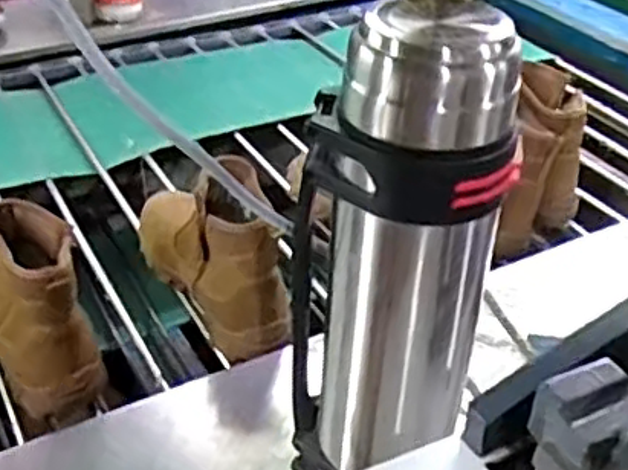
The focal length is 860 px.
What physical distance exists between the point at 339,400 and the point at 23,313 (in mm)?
319

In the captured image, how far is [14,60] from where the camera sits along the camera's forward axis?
1.59 metres

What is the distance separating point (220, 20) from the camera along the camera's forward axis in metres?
1.69

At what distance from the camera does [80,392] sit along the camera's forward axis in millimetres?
832

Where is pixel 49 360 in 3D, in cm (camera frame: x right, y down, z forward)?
(-25.4, 12.1, 81.7)

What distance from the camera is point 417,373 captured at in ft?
2.06

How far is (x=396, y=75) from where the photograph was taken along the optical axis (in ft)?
1.66

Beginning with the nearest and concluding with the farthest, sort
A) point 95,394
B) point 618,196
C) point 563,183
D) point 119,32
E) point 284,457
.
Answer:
point 284,457
point 95,394
point 563,183
point 618,196
point 119,32

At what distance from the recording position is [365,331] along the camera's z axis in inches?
24.37

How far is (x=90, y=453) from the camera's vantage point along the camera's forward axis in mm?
750

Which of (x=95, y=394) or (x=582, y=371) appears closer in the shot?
(x=582, y=371)

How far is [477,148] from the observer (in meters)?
0.52

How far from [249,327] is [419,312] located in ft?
0.99

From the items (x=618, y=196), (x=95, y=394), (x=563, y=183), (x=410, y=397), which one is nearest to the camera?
(x=410, y=397)

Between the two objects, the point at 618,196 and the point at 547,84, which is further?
the point at 618,196

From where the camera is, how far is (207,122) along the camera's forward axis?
1.67 metres

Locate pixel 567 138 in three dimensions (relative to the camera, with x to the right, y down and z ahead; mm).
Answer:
(304, -117, 1048)

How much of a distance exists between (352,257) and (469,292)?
8.3 cm

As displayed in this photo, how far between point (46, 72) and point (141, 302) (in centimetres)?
45.4

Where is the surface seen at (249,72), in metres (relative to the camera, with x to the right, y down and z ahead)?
(-0.129, -0.326, 1.714)

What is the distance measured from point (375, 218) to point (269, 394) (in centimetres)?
33.1

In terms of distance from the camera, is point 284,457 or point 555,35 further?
point 555,35

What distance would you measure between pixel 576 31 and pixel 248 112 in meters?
0.67
